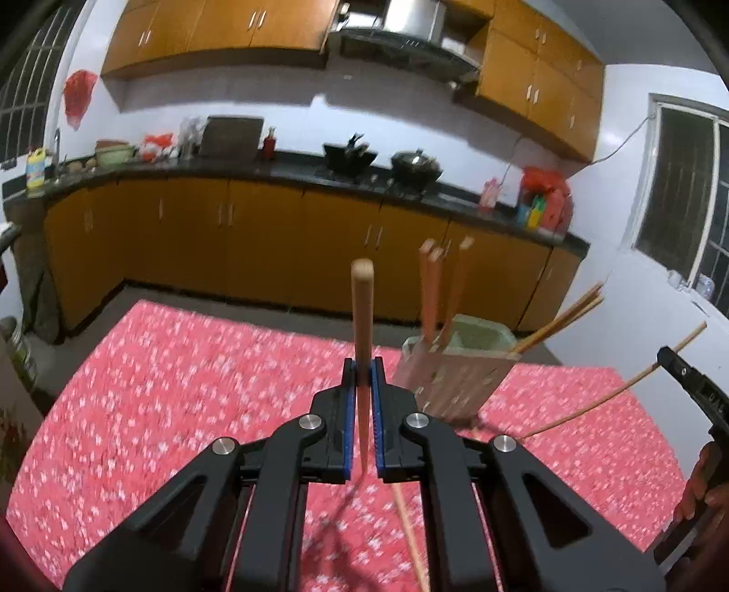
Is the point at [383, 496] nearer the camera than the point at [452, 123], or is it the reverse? It's the point at [383, 496].
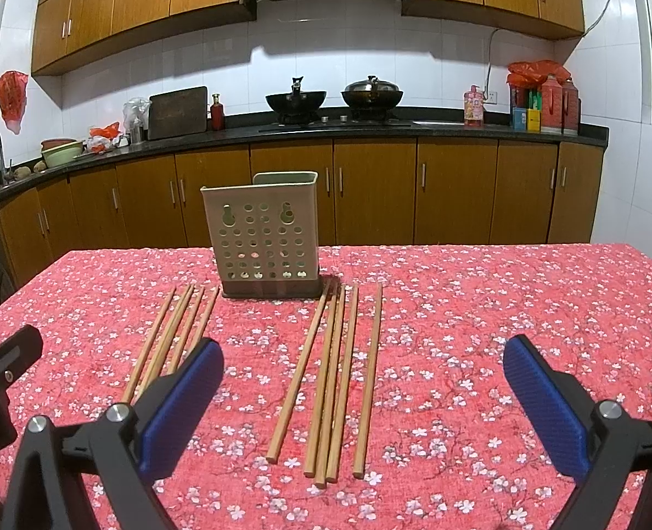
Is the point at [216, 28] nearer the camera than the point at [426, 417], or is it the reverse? It's the point at [426, 417].
